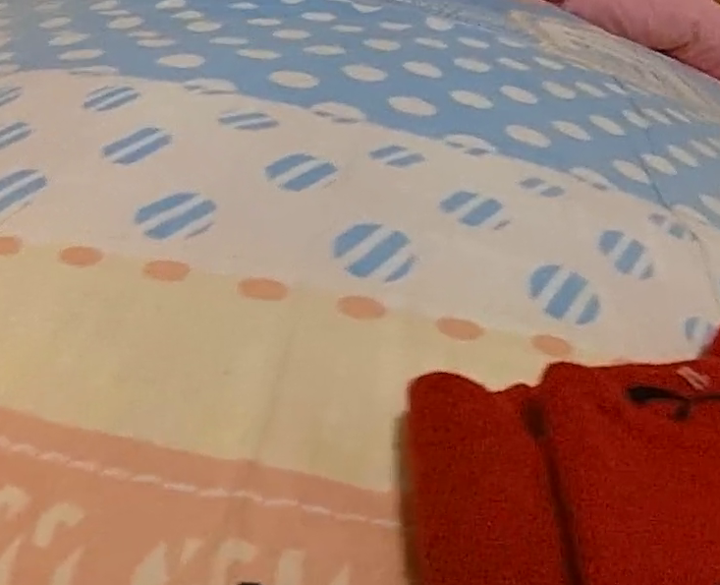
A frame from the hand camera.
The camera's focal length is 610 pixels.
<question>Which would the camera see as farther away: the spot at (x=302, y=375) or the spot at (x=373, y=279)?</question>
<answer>the spot at (x=373, y=279)</answer>
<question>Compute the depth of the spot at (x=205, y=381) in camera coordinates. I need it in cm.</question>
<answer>about 15.5cm</answer>
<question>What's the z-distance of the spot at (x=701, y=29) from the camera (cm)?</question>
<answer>about 93.0cm</answer>
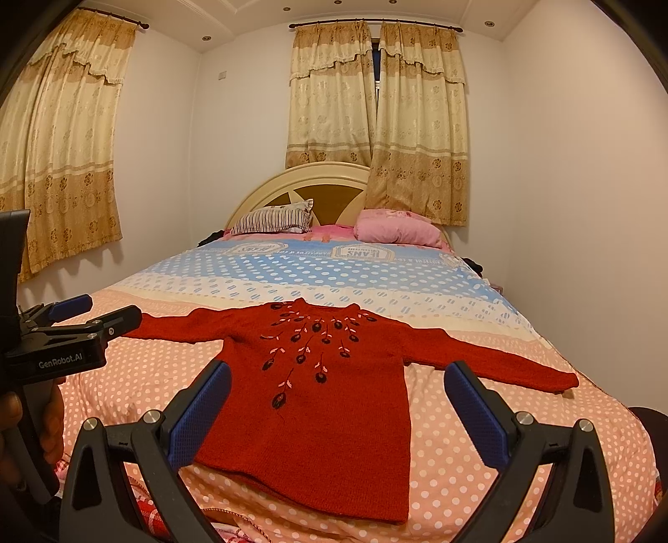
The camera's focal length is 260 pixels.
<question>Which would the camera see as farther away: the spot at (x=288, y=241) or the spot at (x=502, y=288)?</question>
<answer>the spot at (x=502, y=288)</answer>
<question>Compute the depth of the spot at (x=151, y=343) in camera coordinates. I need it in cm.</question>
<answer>about 46.8cm</answer>
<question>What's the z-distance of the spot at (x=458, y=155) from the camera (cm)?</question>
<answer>about 167.7cm</answer>
